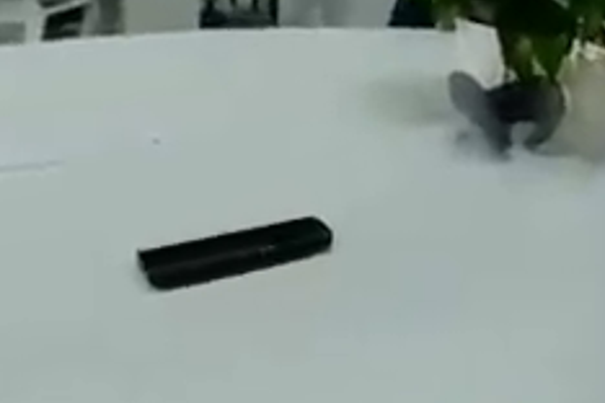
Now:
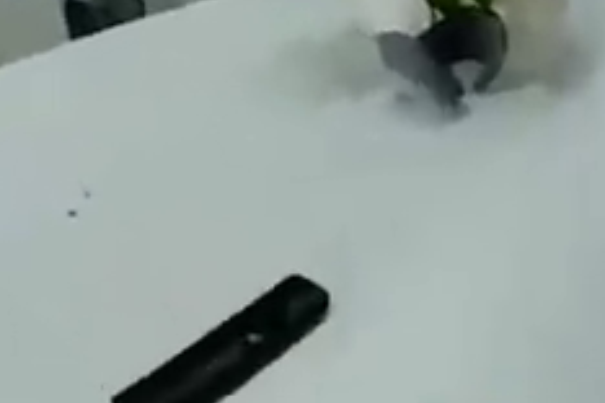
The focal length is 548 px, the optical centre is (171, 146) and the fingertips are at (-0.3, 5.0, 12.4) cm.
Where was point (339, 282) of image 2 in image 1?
[347, 233]
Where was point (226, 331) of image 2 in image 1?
[245, 236]
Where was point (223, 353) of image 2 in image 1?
[238, 249]
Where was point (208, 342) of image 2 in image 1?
[229, 238]
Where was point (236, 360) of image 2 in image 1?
[247, 256]
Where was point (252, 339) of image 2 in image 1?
[266, 248]
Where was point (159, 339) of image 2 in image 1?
[191, 231]
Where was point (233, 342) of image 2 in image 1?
[249, 244]
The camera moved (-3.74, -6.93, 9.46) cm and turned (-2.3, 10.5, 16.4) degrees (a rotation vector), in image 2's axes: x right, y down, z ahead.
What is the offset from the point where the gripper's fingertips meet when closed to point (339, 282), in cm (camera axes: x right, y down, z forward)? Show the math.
Match in image 1: (347, 233)
Lens distortion: small
Without the rotation = (347, 233) rotated by (2.3, -10.5, -16.4) degrees = (255, 171)
Disparity in y = 171 - 282 = -111 px
Pixels from centre = 171 - 146 = 25 px
Depth = (focal length * move down - pixels from centre * move ahead) / disparity = (548 * (-6.93) - 25 * 9.46) / (-111) = (-3797.64 - 236.5) / (-111) = -4034.14 / (-111) = 36.3 cm
Right of the camera ≈ 11.8 cm
Down from the camera ≈ 9.6 cm
Offset = (right, down, depth) - fingertips = (11.8, 9.6, 36.3) - (-0.3, 5.0, 12.4) = (12.1, 4.6, 23.9) cm
Would the fingertips close on that exact spot? no
